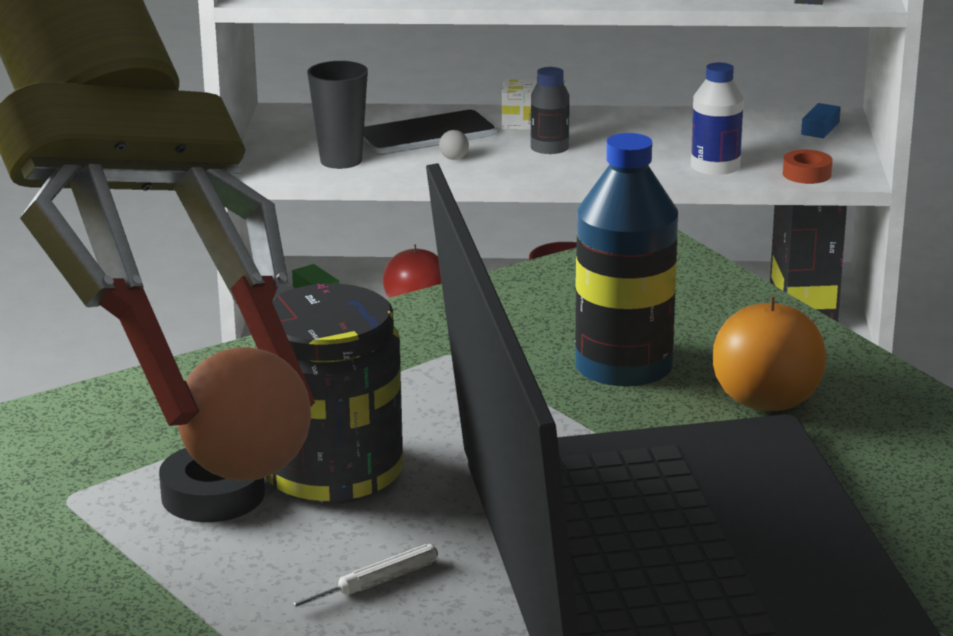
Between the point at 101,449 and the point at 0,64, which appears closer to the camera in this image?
the point at 101,449

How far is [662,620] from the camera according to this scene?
3.790ft

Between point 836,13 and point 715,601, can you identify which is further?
point 836,13

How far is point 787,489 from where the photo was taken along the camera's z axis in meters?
1.279

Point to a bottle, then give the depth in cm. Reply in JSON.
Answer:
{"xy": [626, 270], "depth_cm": 138.7}

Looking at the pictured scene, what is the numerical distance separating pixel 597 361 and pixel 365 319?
220mm

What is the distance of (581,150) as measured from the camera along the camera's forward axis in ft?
7.881

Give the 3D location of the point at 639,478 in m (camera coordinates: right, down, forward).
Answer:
(0.099, 0.098, 1.291)

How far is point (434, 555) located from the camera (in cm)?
122.6

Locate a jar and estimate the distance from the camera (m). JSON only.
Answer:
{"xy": [345, 392], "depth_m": 1.252}

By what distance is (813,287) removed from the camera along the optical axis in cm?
240.7

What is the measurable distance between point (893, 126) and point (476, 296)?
1262mm

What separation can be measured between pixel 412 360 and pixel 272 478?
0.196 m

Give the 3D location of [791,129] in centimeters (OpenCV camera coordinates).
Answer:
(36.5, -21.8, 245.3)

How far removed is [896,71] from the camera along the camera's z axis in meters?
2.259

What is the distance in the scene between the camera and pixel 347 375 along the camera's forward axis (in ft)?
4.094

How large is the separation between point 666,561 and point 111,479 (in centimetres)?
35.7

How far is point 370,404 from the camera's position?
1.264 m
